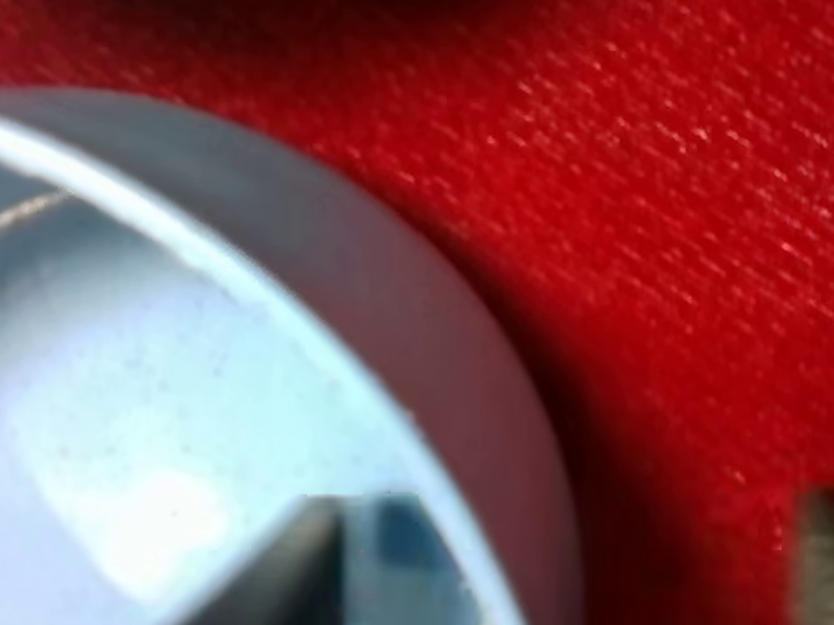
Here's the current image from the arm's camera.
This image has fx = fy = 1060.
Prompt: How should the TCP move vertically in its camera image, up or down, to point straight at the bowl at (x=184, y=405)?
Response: up

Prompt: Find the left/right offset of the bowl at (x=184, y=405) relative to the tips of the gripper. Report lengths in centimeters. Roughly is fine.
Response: 4 cm left

